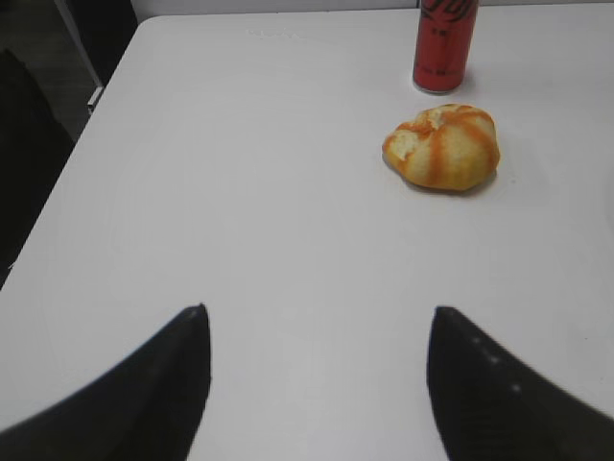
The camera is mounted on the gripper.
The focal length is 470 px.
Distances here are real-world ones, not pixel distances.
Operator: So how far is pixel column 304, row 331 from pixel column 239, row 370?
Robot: That's roughly 5.2 cm.
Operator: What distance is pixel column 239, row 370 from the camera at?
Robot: Roughly 32.2 cm from the viewpoint.
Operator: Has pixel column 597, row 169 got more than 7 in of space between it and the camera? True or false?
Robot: true
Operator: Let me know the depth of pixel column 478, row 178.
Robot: Maybe 40.3 cm.
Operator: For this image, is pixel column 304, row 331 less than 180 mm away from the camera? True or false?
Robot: false
